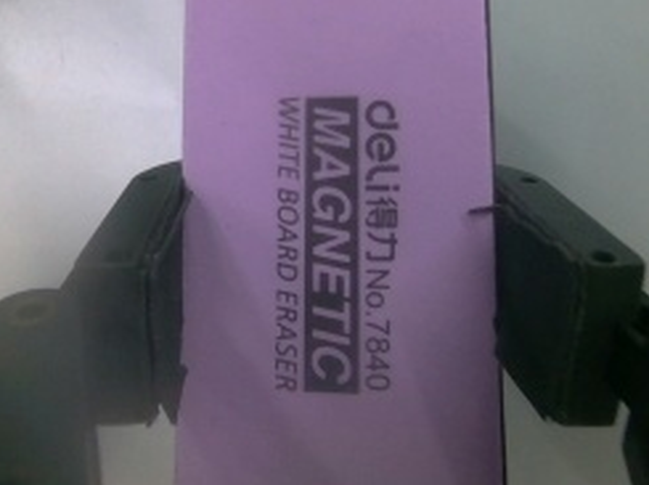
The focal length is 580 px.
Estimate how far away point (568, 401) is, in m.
0.067
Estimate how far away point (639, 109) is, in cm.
12.1
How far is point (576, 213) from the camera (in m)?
0.075
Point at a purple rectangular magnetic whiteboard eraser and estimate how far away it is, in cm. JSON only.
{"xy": [340, 388], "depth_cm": 7.6}
